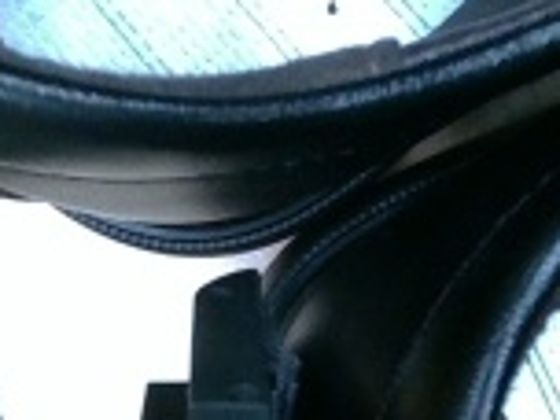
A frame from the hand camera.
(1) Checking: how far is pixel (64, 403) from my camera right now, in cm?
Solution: 15.9 cm
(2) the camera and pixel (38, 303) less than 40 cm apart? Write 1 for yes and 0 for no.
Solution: 1
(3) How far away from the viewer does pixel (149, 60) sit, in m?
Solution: 0.152 m
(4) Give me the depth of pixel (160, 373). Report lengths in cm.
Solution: 15.7 cm
